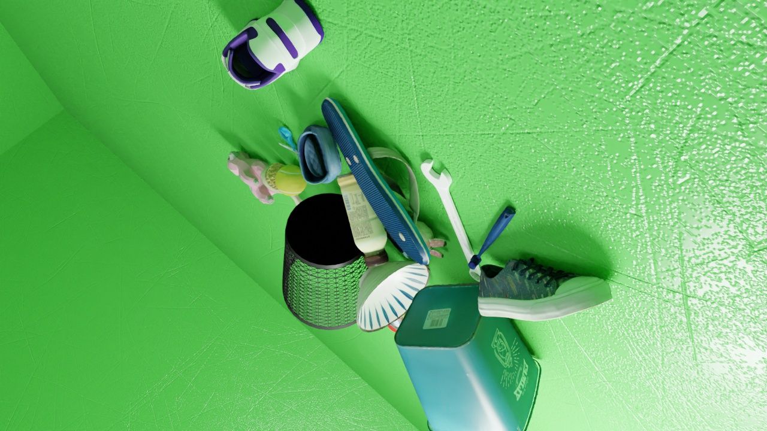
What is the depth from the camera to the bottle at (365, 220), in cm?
92.7
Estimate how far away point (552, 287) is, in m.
0.716
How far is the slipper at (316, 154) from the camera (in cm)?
91.2
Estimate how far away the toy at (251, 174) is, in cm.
131.8
